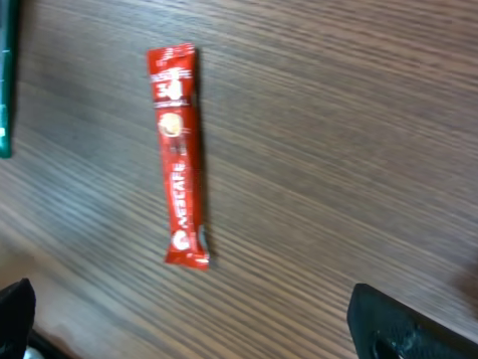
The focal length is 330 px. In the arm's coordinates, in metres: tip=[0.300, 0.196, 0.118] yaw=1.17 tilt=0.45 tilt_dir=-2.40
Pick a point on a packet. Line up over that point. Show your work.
Packet: pixel (171, 59)
Where the gripper would land: (273, 189)
Gap right in the picture ≈ -0.069 m
Gap up in the picture ≈ 0.081 m
Picture right, in the arm's axes = (cos(yaw), sin(yaw)) = (cos(1.17), sin(1.17)) = (0.390, 0.921)
Picture up, in the arm's axes = (-sin(yaw), cos(yaw)) = (-0.921, 0.390)
Move = gap right * picture right + gap up * picture up = -0.069 * (0.390, 0.921) + 0.081 * (-0.921, 0.390) = (-0.102, -0.032) m
New position = tip + move = (0.300, 0.196) + (-0.102, -0.032) = (0.198, 0.164) m
Distance to move = sqrt((-0.102)^2 + (-0.032)^2) = 0.107 m
Already lined up (within 0.02 m)? 0.107 >= 0.02, so no
